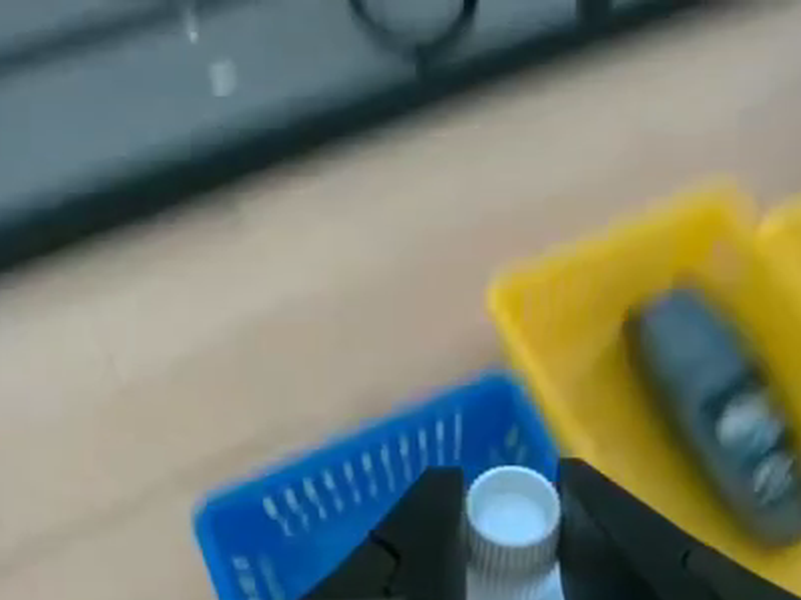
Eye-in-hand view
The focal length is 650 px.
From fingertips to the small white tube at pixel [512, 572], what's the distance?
About 2.2 cm.
